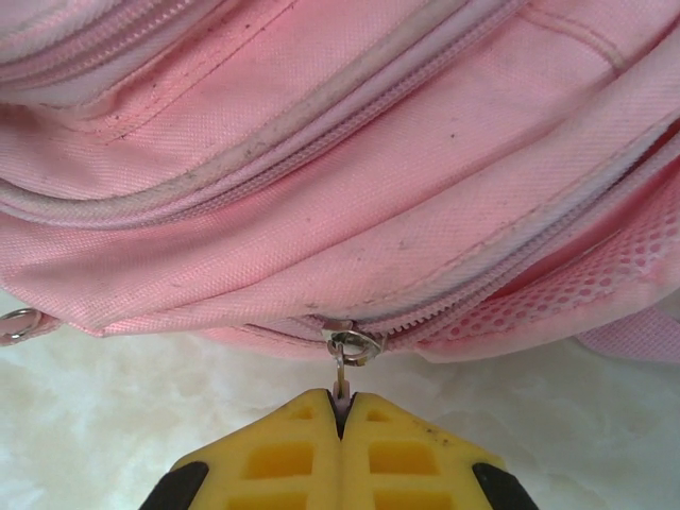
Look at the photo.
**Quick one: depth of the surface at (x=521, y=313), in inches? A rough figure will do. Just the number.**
4

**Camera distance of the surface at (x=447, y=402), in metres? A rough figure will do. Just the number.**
0.15

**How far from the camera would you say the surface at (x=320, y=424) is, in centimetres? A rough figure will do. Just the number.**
8

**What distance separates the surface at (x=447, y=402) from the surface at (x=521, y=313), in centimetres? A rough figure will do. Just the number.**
6

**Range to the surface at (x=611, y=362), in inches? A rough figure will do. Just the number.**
6

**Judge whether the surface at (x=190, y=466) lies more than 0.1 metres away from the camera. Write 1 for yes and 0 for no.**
0

